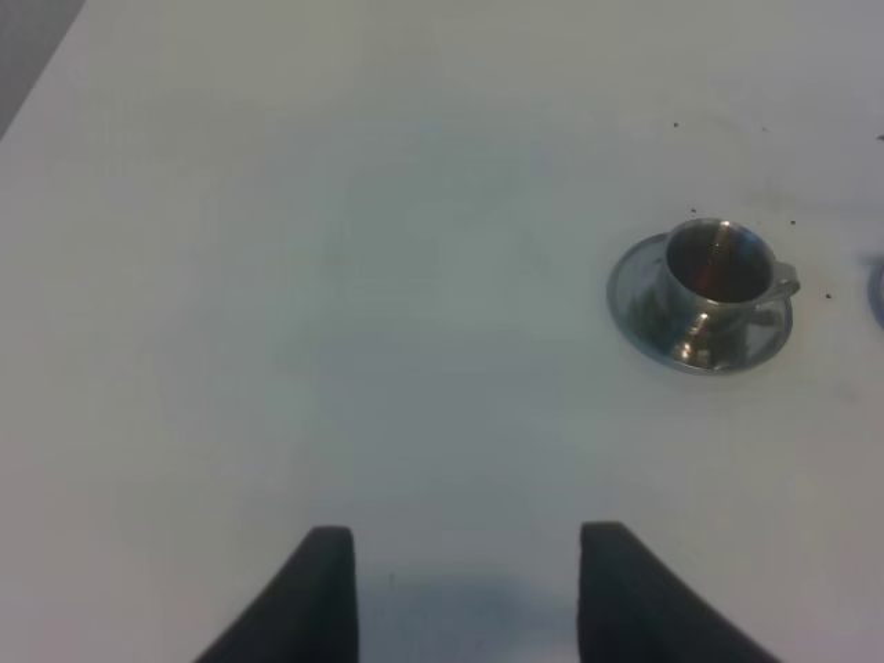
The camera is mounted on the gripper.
Q1. How long is a straight line from the fingertips to the steel teacup at pixel (714, 267)?
A1. about 31.8 cm

